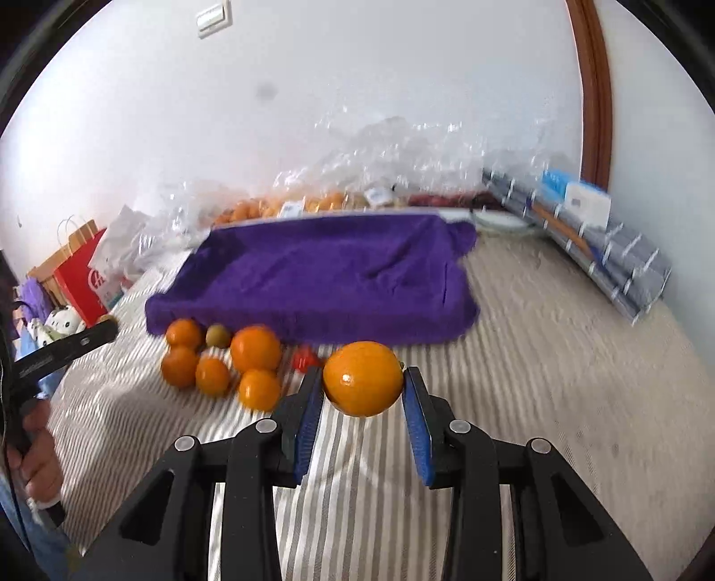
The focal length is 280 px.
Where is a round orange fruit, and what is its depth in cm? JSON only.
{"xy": [363, 374], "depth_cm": 10.6}
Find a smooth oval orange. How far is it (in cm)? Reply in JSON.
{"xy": [184, 334], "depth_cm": 23.3}
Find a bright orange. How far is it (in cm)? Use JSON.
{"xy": [259, 388], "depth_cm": 18.0}
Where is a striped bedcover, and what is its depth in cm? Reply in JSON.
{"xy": [549, 364], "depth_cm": 18.8}
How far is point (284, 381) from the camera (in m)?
0.21
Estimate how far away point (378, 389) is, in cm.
10.5
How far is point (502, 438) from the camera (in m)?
0.15
